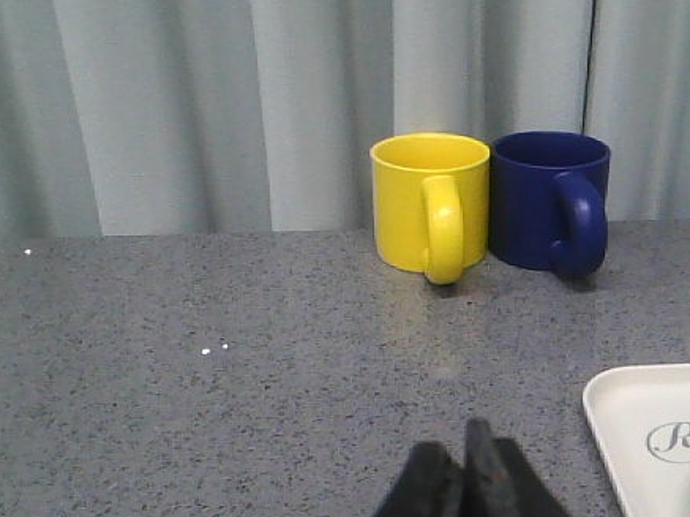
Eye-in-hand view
Q: In the camera's view, should the gripper head left or right to get from the blue mug located at [548, 174] to the yellow mug located at [430, 176]?
A: left
Q: Would the left-right distance between the yellow mug located at [430, 176] and the blue mug located at [548, 174] start shrinking if the yellow mug located at [430, 176] rolled toward the right of the picture?
A: yes
